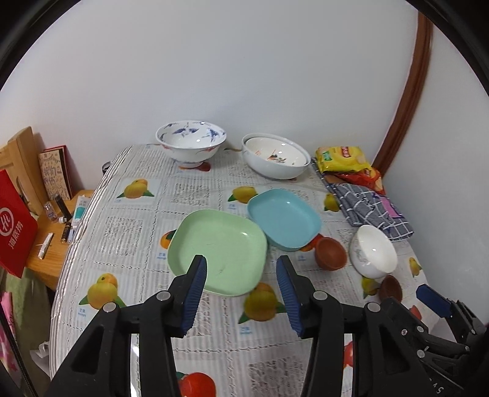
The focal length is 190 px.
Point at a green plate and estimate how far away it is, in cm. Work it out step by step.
Location: (231, 243)
Endpoints: (171, 239), (264, 265)
Size in pixels = √((264 - 171)² + (265 - 239)²) = 97 px
True size ≈ 14.7 cm
Depth = focal length · true size / size in pixels = 190 · 14.7 / 97 = 28.8 cm
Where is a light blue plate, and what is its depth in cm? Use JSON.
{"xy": [289, 223], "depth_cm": 38.2}
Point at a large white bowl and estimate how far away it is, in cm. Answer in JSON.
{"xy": [191, 142], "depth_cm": 50.8}
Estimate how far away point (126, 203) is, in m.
0.34
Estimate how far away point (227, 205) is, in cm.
38.8
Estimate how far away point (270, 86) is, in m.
0.45
